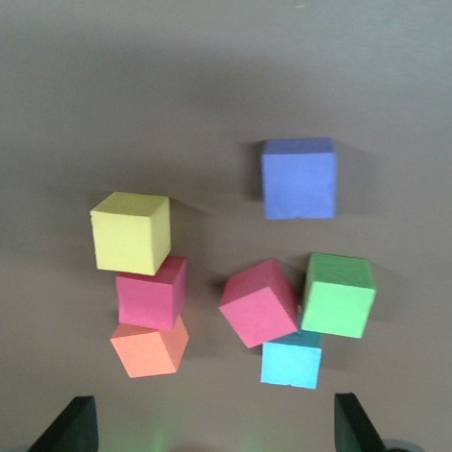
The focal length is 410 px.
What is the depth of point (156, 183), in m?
0.42
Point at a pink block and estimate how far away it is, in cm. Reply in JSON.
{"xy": [258, 303], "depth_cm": 40.1}
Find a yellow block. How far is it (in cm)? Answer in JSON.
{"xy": [131, 221], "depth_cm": 37.5}
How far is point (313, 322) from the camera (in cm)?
40.1
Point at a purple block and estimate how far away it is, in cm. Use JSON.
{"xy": [298, 166], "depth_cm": 33.3}
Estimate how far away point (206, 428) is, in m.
0.58
